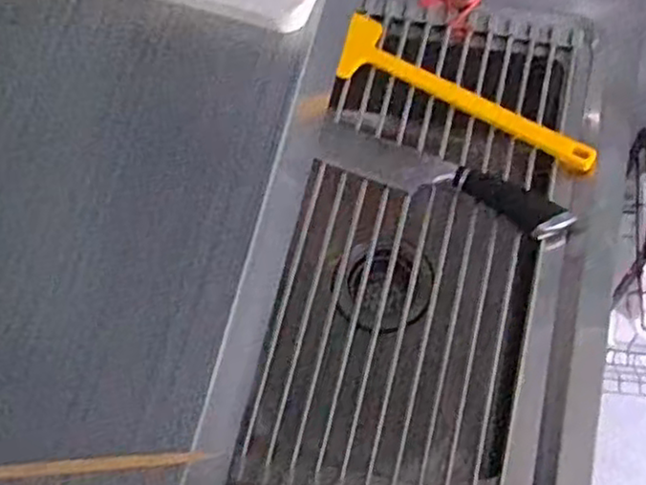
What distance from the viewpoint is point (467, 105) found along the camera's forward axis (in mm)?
661

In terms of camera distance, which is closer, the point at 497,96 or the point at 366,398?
the point at 366,398

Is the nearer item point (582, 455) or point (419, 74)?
point (582, 455)

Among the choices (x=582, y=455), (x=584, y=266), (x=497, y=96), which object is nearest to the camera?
(x=582, y=455)

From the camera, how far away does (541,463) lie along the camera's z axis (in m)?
0.550

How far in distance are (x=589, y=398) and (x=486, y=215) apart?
0.172 meters

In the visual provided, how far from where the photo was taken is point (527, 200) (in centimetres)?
62.3

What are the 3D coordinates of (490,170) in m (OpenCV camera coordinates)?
(0.147, -0.063, 0.641)

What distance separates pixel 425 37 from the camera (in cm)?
70.2

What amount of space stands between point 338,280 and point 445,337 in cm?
10.2

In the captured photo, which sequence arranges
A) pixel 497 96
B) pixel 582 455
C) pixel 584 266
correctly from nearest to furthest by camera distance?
pixel 582 455 < pixel 584 266 < pixel 497 96

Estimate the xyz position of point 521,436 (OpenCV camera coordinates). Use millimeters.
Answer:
(154, 151, 559)

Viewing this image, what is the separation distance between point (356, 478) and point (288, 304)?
0.152 meters

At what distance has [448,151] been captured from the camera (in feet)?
2.158

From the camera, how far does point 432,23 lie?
0.709 metres

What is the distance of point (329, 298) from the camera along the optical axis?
62.0 centimetres

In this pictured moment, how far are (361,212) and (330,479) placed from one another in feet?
0.731

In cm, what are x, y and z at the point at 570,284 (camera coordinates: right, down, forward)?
(20.5, 3.5, 59.8)

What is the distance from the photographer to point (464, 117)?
2.173ft

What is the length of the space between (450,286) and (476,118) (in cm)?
15.9

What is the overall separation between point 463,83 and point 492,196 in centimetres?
12.1

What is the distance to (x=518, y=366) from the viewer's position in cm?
57.8

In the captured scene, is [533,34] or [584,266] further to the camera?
[533,34]
